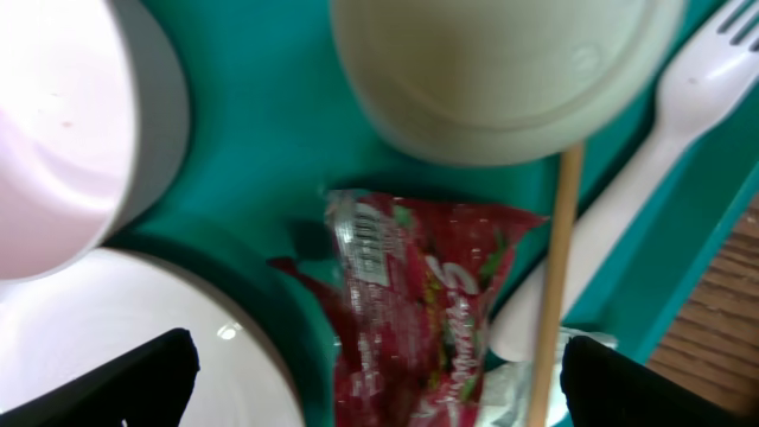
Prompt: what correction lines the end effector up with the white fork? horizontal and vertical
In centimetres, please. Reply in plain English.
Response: Jog 10.9 cm to the right and 5.6 cm up.

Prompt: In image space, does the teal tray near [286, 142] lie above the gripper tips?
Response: Yes.

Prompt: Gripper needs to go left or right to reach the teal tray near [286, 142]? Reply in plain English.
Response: Should be left.

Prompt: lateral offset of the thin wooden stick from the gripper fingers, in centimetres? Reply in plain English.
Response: Around 6.7 cm to the right.

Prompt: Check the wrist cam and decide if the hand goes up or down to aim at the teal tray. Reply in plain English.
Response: In the picture, up.

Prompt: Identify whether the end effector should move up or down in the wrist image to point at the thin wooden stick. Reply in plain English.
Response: Move the hand up.

